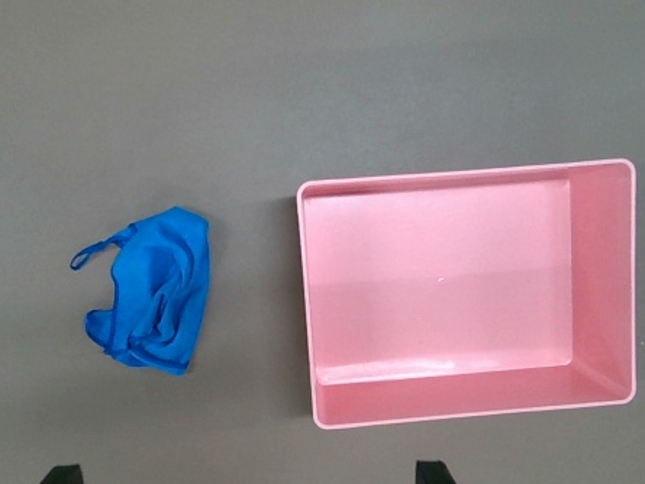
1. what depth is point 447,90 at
62.6 cm.
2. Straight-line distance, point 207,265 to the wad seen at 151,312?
7.9 cm.
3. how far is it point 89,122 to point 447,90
39.1 cm.
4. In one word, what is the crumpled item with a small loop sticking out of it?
Cloth
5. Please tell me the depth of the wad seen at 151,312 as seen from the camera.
59.3 cm.
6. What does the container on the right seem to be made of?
It seems to be made of smooth, slightly shiny plastic.
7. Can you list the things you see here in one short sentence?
There is a crumpled blue cloth with a loop, an empty pink bin, a grey surface, and two dark gripper tips at the bottom edge.
